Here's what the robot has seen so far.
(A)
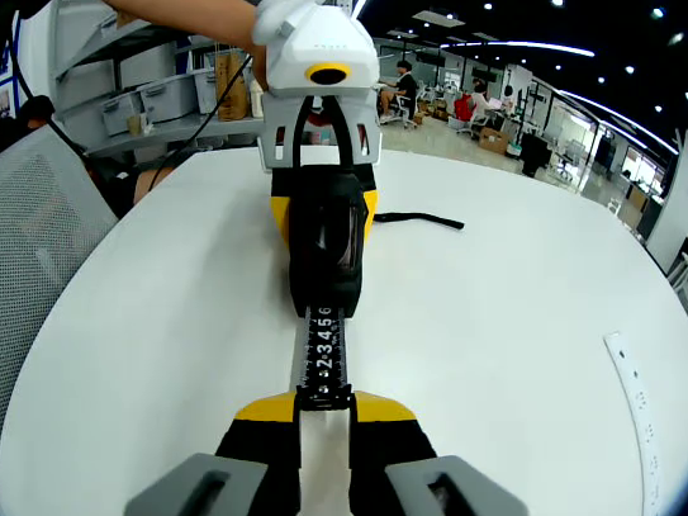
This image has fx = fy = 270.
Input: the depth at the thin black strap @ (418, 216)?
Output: In camera coordinates, the thin black strap @ (418, 216) has a depth of 0.29 m.
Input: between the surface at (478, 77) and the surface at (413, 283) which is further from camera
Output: Between the surface at (478, 77) and the surface at (413, 283), the one lying at greater depth is the surface at (478, 77).
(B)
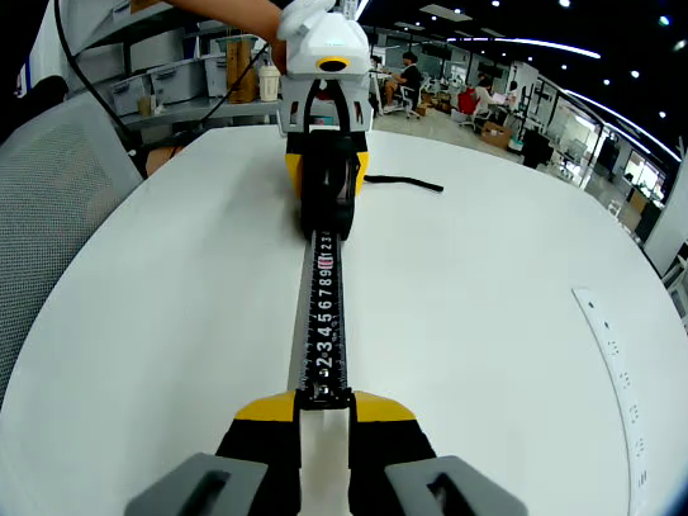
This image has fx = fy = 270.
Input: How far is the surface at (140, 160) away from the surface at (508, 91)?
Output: The surface at (508, 91) lies at a distance from the surface at (140, 160) of about 5.86 m.
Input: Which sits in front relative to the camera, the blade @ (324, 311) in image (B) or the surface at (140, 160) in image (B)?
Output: Of the surface at (140, 160) in image (B) and the blade @ (324, 311) in image (B), the one nearer the lens is the blade @ (324, 311) in image (B).
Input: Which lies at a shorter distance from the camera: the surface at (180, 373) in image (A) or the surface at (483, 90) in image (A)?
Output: Of the two, the surface at (180, 373) in image (A) and the surface at (483, 90) in image (A), the one nearest the camera is the surface at (180, 373) in image (A).
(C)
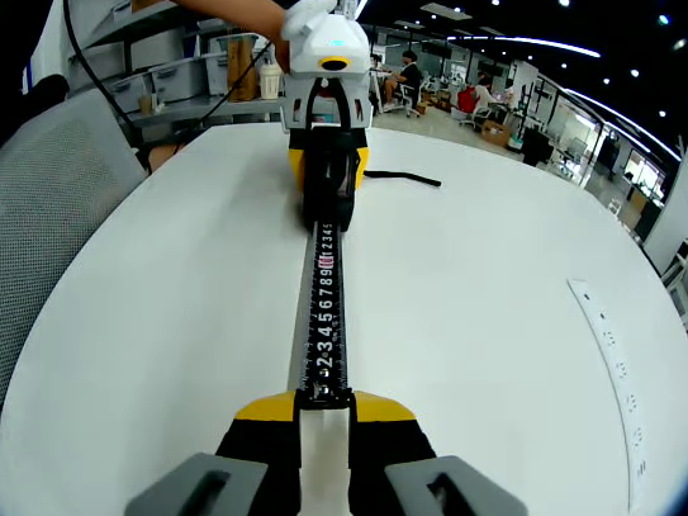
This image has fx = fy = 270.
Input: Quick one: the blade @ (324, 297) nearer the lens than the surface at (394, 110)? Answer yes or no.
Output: yes
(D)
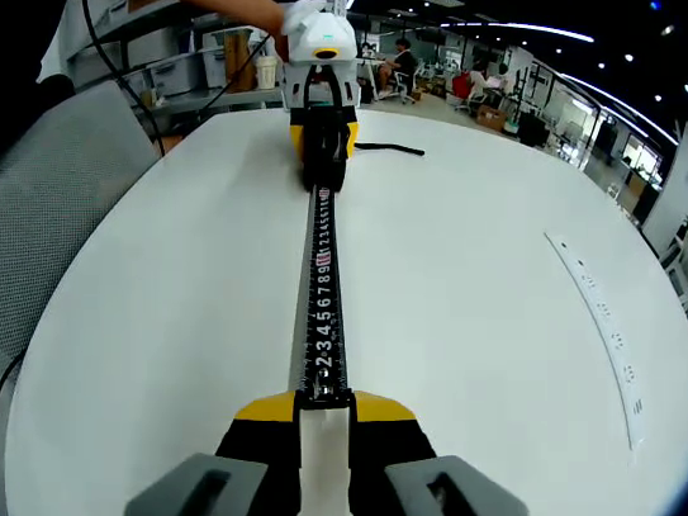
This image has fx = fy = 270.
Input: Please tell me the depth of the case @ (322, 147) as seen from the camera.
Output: The case @ (322, 147) appears at a camera distance of 0.26 m.
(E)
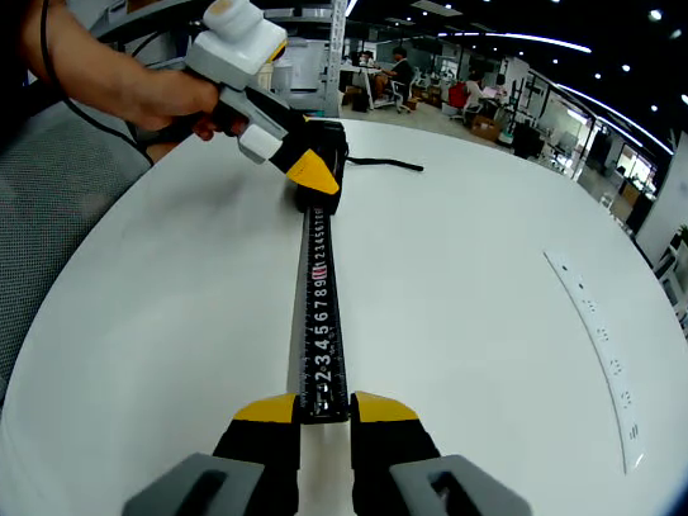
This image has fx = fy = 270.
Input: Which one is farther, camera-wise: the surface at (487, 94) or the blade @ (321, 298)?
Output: Seen from the camera, of the surface at (487, 94) and the blade @ (321, 298) the further one is the surface at (487, 94).
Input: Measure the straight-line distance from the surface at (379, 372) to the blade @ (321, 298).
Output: The actual distance between the surface at (379, 372) and the blade @ (321, 298) is close to 0.06 m.
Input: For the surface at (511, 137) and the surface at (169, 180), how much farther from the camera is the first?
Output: From the camera, the surface at (511, 137) is more distant than the surface at (169, 180) by 3.38 m.
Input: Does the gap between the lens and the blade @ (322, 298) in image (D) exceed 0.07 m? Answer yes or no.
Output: yes
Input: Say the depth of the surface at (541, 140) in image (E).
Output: From where the picture was taken, the surface at (541, 140) in image (E) is about 3.17 m away.
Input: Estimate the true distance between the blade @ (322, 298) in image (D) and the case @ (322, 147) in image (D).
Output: In the real scene, the blade @ (322, 298) in image (D) and the case @ (322, 147) in image (D) are separated by 0.17 m, point to point.
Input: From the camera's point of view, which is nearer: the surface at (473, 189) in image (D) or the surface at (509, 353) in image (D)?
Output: Measured from the camera, the closer of the surface at (473, 189) in image (D) and the surface at (509, 353) in image (D) is the surface at (509, 353) in image (D).
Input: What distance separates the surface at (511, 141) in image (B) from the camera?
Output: Measured from the camera, the surface at (511, 141) in image (B) is 3.67 m away.
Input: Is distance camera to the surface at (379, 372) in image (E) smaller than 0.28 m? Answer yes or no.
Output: yes
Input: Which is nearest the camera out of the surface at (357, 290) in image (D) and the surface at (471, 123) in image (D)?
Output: Out of the surface at (357, 290) in image (D) and the surface at (471, 123) in image (D), closest to the camera is the surface at (357, 290) in image (D).
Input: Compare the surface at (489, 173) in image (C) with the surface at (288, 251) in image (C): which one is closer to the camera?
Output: In the depth comparison of the surface at (489, 173) in image (C) and the surface at (288, 251) in image (C), the closer one is the surface at (288, 251) in image (C).
